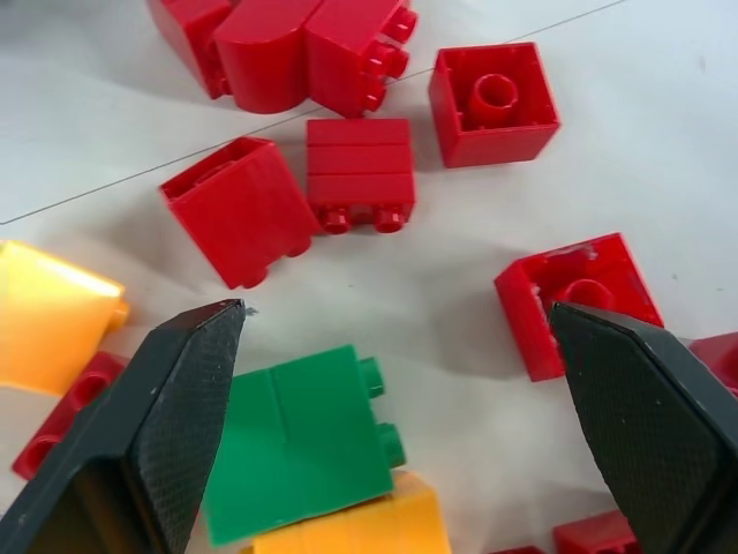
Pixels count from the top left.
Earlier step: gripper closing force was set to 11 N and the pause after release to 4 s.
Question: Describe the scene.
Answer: Plastic toy bricks are scattered over a pale surface with a thin dark line across it. Most are red, with a green one and some yellow-orange ones nearer the bottom and left. Two dark gripper fingers reach in from the lower corners.

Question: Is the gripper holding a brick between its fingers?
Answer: No, there is no brick held between the fingers.

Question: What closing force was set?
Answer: The closing force was set to 11 N.

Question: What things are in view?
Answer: Toy bricks, two gripper fingers, pale surface

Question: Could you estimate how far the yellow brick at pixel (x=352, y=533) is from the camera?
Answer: 3.9 in

